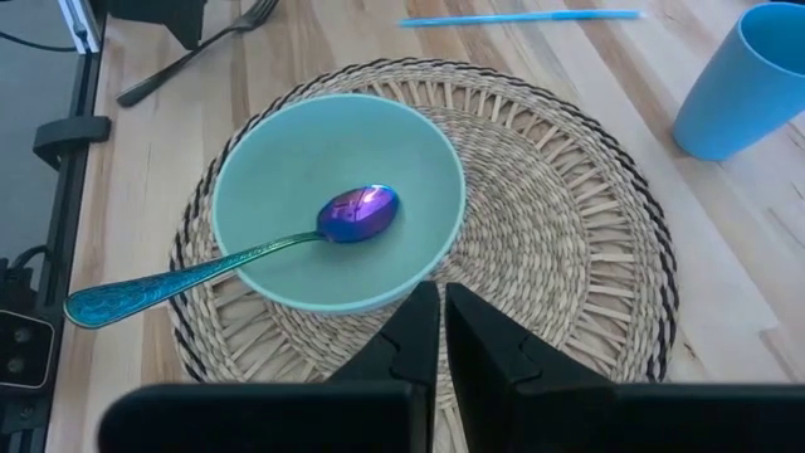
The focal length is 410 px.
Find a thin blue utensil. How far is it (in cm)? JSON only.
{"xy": [457, 20], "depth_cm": 45.1}
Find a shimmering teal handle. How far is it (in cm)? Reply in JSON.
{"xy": [98, 306], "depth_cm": 16.3}
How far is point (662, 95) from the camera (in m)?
0.398
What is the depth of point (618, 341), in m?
0.269
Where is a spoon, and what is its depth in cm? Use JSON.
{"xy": [356, 215], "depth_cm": 27.4}
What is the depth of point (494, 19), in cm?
45.3
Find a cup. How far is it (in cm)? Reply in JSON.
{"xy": [745, 100], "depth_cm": 29.6}
